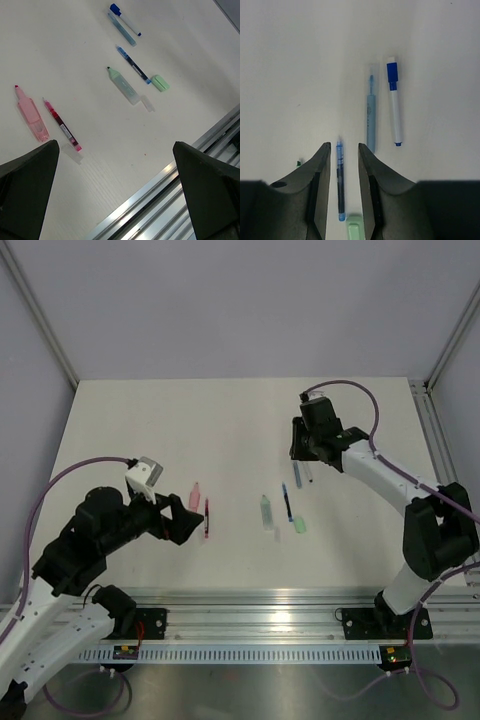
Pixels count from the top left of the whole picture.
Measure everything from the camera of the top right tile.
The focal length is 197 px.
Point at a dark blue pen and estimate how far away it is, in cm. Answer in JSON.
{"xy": [340, 180], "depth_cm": 27.2}
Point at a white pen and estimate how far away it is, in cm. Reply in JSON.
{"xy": [394, 99], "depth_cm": 24.5}
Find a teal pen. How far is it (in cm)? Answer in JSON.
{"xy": [371, 112], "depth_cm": 25.1}
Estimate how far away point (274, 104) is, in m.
0.281
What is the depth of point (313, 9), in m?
0.254
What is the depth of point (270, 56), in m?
0.273
